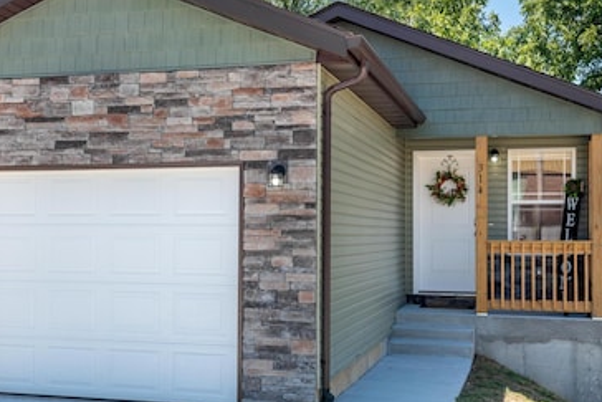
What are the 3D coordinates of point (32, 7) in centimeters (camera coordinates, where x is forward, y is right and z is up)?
(791, -254, 183)

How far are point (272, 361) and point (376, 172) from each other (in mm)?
3772

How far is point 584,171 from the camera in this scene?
1227 cm

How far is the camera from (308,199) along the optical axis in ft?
23.8

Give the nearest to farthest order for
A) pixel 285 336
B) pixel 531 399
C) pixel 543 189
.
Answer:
pixel 285 336 → pixel 531 399 → pixel 543 189

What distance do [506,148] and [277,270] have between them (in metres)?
6.15

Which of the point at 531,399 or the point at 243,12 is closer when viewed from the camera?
the point at 243,12

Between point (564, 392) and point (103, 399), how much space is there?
5888mm

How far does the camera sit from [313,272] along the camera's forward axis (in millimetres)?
7243

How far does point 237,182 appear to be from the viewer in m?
7.52

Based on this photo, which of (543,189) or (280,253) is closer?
(280,253)

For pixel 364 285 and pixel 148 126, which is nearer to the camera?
pixel 148 126

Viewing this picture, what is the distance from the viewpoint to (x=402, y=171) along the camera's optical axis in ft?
40.9

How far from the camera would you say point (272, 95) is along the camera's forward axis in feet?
24.1

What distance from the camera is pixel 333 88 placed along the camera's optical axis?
298 inches

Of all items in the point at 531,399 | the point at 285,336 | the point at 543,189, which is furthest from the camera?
the point at 543,189

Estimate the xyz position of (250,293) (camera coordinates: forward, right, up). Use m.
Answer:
(7.33, -0.44, -0.80)

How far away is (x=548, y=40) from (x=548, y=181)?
7949 millimetres

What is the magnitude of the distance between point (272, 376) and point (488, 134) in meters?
5.39

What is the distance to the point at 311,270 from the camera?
7.25 meters

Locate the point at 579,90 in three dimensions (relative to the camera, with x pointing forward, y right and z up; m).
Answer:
(10.76, 3.39, 1.35)

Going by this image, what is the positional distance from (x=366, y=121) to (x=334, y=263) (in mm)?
2265

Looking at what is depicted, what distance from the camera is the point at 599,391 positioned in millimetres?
10699
